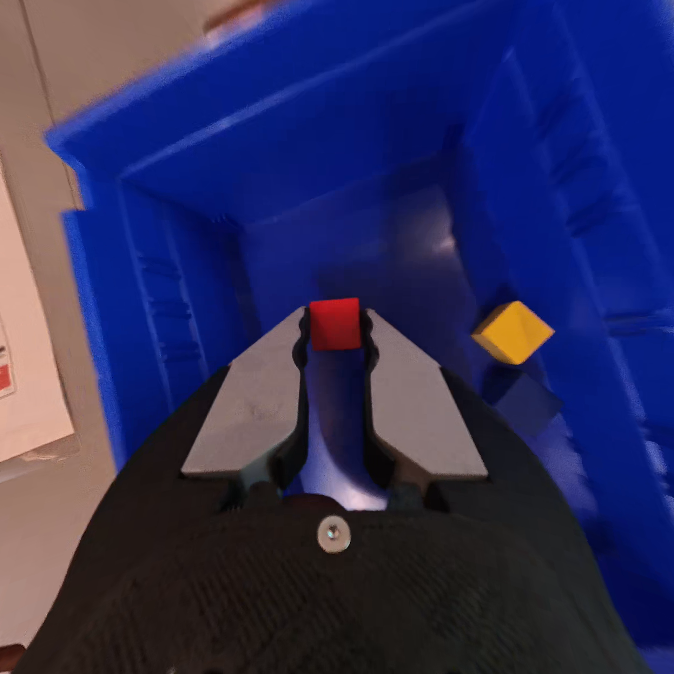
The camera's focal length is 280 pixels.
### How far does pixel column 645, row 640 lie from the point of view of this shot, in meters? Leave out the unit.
0.123

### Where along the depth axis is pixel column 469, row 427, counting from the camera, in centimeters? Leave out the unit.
7.4

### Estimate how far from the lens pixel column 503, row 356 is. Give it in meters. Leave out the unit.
0.159

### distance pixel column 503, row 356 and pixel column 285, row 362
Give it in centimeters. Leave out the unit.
12.8

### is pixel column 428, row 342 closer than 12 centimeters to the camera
no

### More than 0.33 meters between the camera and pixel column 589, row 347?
no

